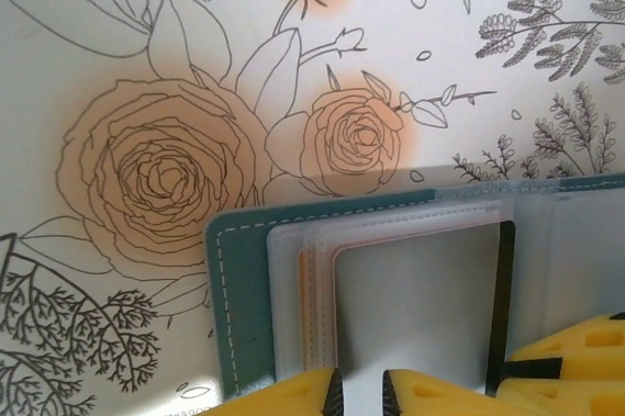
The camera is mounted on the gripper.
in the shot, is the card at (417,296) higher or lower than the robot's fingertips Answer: higher
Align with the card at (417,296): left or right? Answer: right
